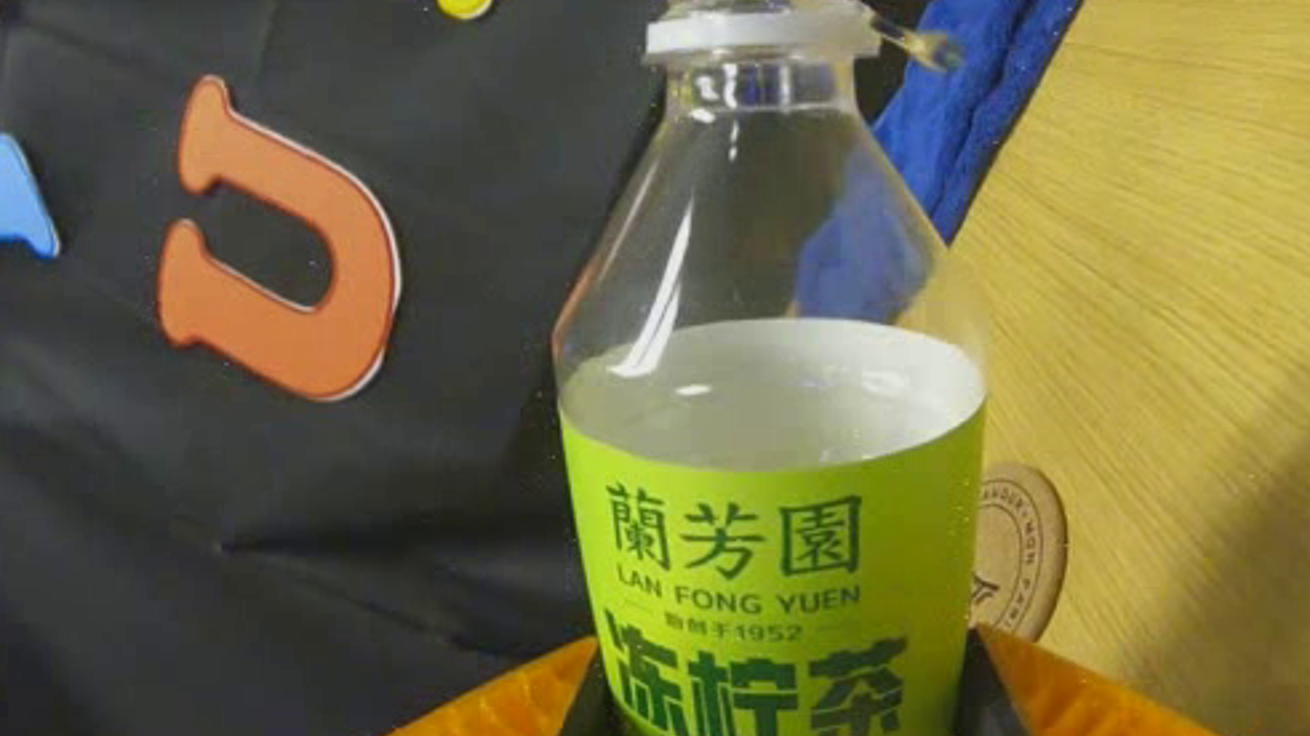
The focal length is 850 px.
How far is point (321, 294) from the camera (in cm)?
74.3
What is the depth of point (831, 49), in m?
0.109
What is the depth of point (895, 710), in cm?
10.8
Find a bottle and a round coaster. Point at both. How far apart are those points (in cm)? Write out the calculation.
Bottle: at (769, 382), depth ~ 10.1 cm
Round coaster: at (1020, 502), depth ~ 30.1 cm
Gap in the image plane ~ 11.8 cm
Depth gap = 30.1 - 10.1 = 20.0 cm
Total distance = sqrt(gap in the image plane**2 + depth gap**2) = sqrt(11.8**2 + 20.0**2) = 23.2 cm
